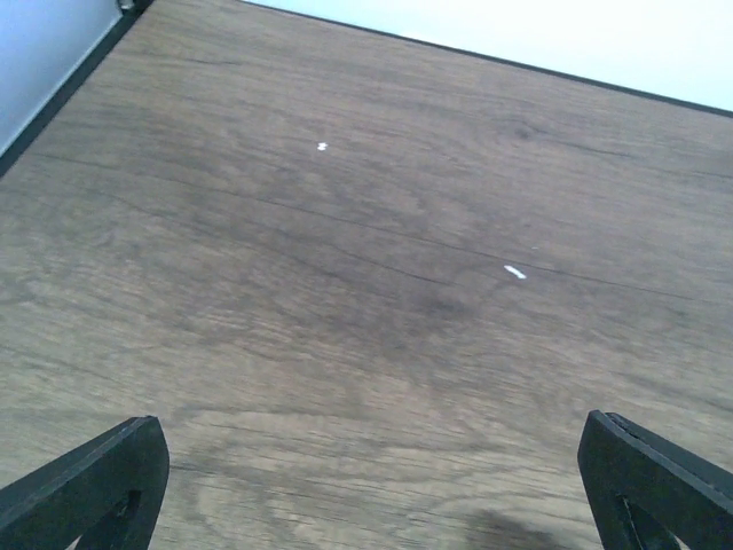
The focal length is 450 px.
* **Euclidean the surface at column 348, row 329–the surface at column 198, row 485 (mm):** 124
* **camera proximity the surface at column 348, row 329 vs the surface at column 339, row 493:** surface at column 339, row 493
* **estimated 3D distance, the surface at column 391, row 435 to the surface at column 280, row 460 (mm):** 65
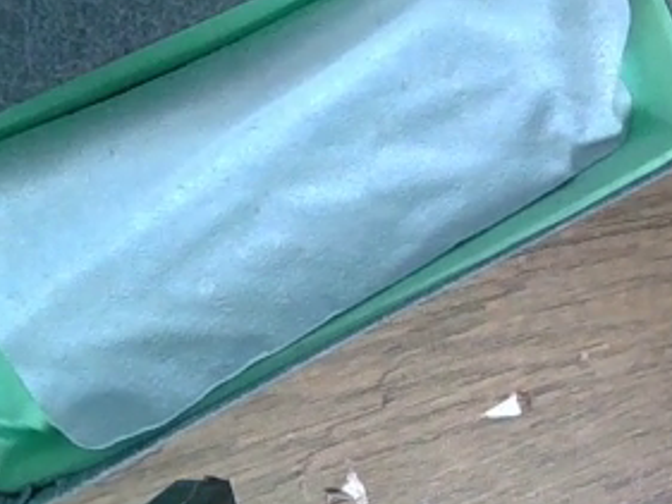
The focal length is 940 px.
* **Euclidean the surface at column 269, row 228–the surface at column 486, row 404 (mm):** 62
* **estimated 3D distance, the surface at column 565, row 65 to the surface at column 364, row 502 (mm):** 102
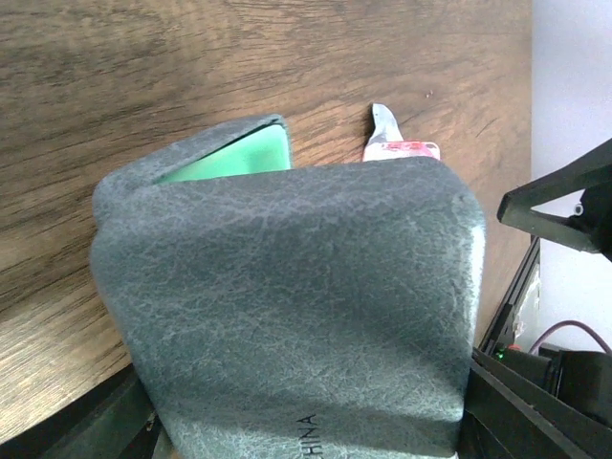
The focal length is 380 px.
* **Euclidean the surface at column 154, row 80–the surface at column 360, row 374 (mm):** 114
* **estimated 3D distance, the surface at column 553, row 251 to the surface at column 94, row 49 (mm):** 758
